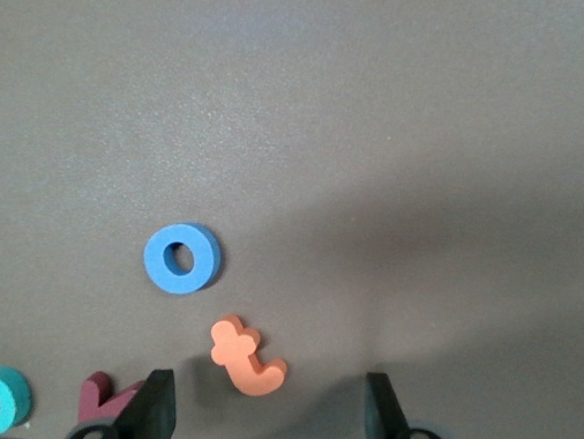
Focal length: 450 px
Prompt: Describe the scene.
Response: A few colorful foam-like pieces lie on a plain grey surface, including a blue ring, an orange curvy shape, a dark red piece and a teal piece at the left edge. Two black gripper fingers reach in from the bottom. Soft shadows fall across the right side and much of the surface is empty.

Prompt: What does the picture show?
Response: It shows several small colorful shapes on a grey surface, with a gripper's black fingers at the bottom edge.

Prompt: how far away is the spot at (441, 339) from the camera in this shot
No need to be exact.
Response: 15 cm

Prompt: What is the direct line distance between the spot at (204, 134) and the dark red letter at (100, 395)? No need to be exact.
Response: 10 cm

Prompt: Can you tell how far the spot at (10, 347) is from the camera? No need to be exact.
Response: 17 cm

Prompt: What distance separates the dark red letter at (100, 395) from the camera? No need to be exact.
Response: 16 cm

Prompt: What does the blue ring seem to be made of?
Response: It looks like it is made of foam.

